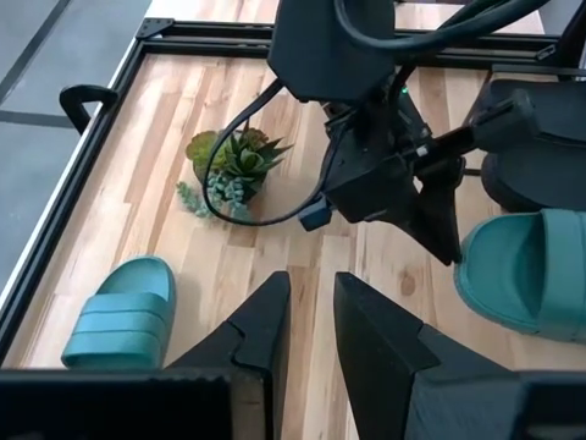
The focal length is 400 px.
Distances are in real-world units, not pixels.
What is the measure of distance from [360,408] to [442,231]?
0.241 metres

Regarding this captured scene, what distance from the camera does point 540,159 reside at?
1.184ft

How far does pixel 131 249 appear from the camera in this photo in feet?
1.756

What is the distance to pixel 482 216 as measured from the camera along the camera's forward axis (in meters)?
0.545

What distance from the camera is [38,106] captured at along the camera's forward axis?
1985 mm

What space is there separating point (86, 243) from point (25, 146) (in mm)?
1687

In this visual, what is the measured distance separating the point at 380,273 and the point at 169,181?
0.335 metres

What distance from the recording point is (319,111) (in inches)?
25.83

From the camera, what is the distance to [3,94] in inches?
80.49

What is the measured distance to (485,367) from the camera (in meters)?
0.061

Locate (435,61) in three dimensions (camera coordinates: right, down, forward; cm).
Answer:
(24.8, -27.7, 69.8)

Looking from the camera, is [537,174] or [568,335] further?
[537,174]

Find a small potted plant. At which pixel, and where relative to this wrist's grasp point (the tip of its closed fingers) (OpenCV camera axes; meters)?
(235, 165), offset (-0.081, -0.089, 0.391)

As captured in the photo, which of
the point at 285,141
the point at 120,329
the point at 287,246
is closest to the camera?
the point at 120,329

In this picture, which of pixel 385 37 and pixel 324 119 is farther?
pixel 324 119

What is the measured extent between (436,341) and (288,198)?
506mm

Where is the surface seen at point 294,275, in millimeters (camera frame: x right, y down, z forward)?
(2, 72, 511)

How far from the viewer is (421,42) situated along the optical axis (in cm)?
19.5
